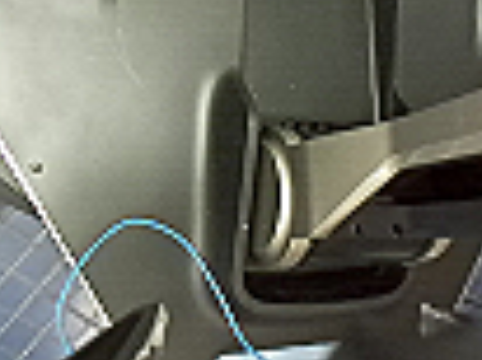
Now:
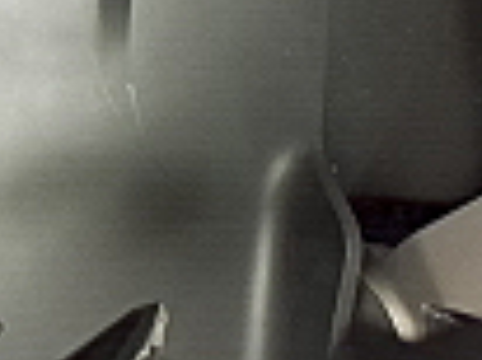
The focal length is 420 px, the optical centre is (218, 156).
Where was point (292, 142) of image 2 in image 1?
[221, 67]
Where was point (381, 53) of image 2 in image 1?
[288, 20]
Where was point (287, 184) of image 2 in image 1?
[218, 92]
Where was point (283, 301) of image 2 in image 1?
[216, 164]
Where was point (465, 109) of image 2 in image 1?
[352, 60]
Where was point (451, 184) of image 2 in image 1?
[344, 111]
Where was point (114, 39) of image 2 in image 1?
[108, 0]
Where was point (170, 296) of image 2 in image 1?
[145, 159]
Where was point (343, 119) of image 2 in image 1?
[262, 62]
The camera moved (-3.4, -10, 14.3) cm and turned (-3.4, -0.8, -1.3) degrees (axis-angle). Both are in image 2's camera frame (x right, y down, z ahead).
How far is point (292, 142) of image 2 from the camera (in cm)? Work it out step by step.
Match in image 1: (221, 67)
Lens distortion: small
Without the rotation = (221, 67) rotated by (3.4, 0.8, 1.3) degrees = (229, 41)
Disparity in y = 41 - 142 = -101 px
Pixels from centre = 41 - 156 = -115 px
Depth = (focal length * move down - pixels from centre * move ahead) / disparity = (420 * (-10) - (-115) * 14.3) / (-101) = (-4200 - (-1644.5)) / (-101) = -2555.5 / (-101) = 25.3 cm
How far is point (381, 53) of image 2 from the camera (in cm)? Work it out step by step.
Match in image 1: (288, 20)
Lens distortion: small
Without the rotation = (288, 20) rotated by (3.4, 0.8, 1.3) degrees = (299, -7)
Disparity in x = 299 - 381 = -82 px
Pixels from centre = 299 - 218 = 81 px
Depth = (focal length * move right - pixels from centre * move ahead) / disparity = (420 * (-3.4) - 81 * 14.3) / (-82) = (-1428 - 1158.3) / (-82) = -2586.3 / (-82) = 31.5 cm
